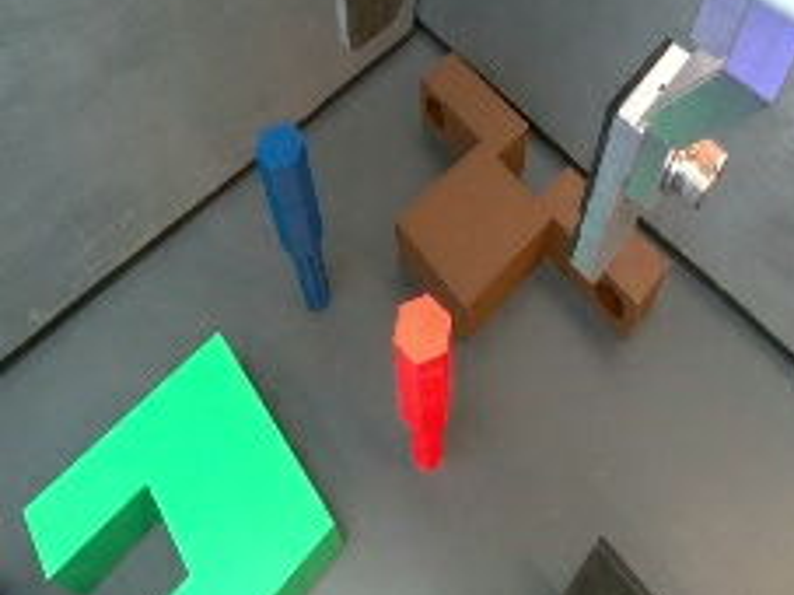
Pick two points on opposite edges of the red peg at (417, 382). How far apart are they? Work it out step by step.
Physical size ≈ 1.9 cm
Opposite edges: (400, 384), (449, 379)
Size in pixels = √((449 - 400)² + (384 - 379)²) = 49 px
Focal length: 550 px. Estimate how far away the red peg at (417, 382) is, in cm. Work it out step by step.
Distance from the camera = focal length · physical size / size in pixels = 550 · 1.9 / 49 = 21.3 cm
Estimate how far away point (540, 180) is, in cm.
37.2
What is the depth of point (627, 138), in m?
0.112
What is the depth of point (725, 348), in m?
0.312
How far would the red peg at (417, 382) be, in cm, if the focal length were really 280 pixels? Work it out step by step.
Distance from the camera = focal length · physical size / size in pixels = 280 · 1.9 / 49 = 10.9 cm
